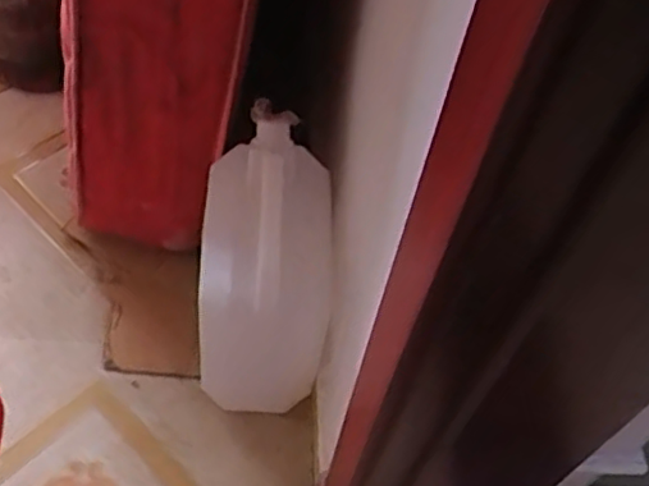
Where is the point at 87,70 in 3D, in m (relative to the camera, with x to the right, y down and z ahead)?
(-0.275, -0.200, 0.878)

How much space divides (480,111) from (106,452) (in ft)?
2.140

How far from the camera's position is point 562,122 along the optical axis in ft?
1.378

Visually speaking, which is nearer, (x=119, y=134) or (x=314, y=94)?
(x=119, y=134)

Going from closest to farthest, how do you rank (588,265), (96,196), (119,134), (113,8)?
(588,265), (113,8), (119,134), (96,196)

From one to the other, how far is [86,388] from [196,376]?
152 millimetres

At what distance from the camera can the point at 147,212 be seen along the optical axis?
1.065 metres

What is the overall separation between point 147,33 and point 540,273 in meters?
0.515

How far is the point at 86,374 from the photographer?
105.9cm

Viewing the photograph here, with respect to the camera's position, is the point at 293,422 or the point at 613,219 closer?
the point at 613,219

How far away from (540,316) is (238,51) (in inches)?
18.03

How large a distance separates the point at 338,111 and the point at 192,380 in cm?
43.8

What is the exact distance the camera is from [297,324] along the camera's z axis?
39.60 inches

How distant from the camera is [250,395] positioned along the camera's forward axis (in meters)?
1.052

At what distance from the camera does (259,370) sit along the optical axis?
3.432 ft

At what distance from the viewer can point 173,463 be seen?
1007 millimetres

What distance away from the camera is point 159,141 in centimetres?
93.7

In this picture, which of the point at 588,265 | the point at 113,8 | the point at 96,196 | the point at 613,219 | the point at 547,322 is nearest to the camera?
the point at 613,219

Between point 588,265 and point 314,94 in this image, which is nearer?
point 588,265

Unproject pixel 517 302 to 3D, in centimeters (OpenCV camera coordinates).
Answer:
(14.7, 4.5, 58.2)

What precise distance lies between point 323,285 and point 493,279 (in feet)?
1.309

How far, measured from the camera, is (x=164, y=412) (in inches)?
41.17

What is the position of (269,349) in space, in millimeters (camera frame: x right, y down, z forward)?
(-75, 145, 1035)
